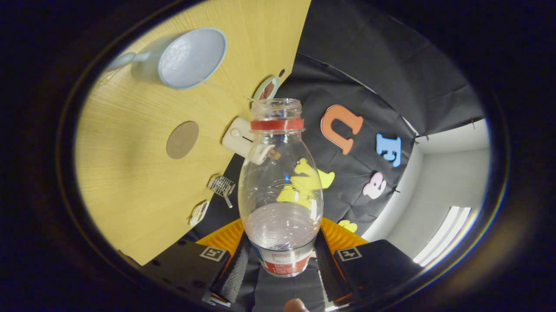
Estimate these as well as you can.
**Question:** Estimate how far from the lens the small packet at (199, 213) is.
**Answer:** It's roughly 55.5 cm from the lens.

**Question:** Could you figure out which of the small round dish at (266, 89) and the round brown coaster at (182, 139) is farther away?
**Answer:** The small round dish, I'd say.

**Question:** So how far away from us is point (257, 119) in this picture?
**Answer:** Approximately 8.5 cm.

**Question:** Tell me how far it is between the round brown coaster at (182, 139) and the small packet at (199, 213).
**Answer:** Best guess: 48.0 cm.

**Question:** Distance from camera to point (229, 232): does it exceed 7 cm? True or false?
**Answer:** true

